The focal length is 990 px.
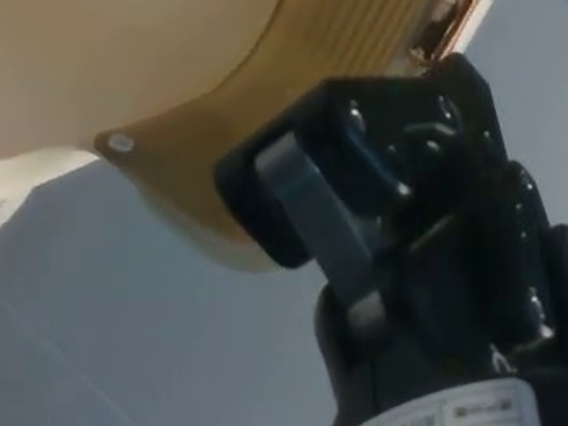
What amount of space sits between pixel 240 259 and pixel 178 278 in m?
0.955

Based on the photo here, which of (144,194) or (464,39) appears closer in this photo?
(464,39)

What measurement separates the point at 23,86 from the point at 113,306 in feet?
3.125

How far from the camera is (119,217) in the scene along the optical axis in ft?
4.628

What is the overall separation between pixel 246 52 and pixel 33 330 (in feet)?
3.307

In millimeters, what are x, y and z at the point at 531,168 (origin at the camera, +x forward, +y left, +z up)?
(1245, -313, 57)

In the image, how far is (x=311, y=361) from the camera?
1.309m

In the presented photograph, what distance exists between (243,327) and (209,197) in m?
0.902

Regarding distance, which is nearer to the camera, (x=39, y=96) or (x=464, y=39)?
(x=464, y=39)

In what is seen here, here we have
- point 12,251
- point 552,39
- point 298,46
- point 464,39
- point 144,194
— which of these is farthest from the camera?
point 12,251

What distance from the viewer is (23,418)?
1.433 metres

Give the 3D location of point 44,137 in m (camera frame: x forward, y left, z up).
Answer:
(0.454, 0.108, 0.034)

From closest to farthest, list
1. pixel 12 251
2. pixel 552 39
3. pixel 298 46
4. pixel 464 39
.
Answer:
pixel 464 39 < pixel 298 46 < pixel 552 39 < pixel 12 251

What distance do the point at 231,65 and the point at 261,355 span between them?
847 mm

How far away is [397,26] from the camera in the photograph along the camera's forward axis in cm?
46.1

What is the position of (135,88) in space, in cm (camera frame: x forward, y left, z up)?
(50.7, 7.5, 6.3)

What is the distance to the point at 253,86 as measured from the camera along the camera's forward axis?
519 millimetres

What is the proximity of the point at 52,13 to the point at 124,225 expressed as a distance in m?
0.883

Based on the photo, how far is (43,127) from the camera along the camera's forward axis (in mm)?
460

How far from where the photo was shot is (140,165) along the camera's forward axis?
0.468m

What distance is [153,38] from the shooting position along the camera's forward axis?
53.3 cm

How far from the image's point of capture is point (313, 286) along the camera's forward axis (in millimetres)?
1314
